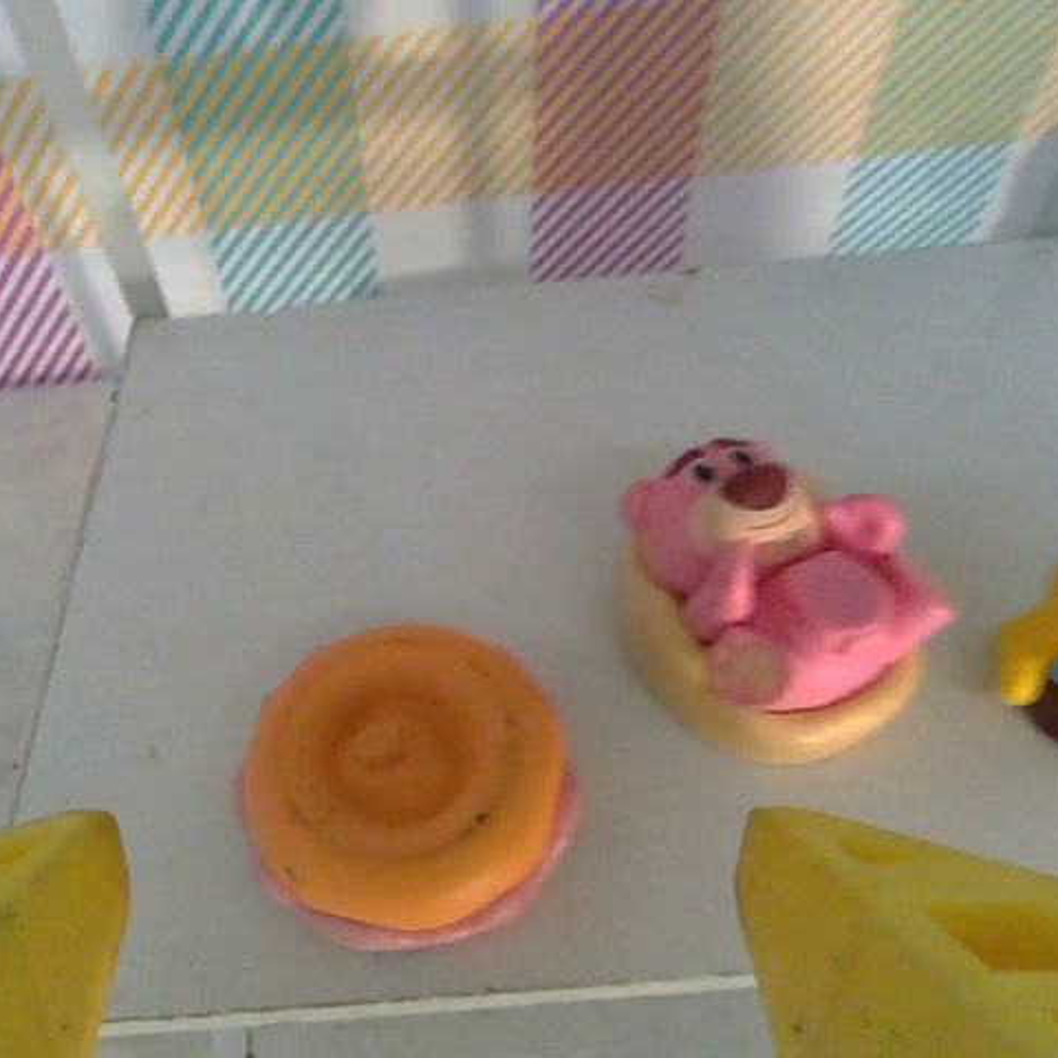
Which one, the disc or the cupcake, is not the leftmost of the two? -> the cupcake
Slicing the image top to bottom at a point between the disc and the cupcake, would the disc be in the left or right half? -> left
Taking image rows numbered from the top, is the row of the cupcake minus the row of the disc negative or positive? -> negative
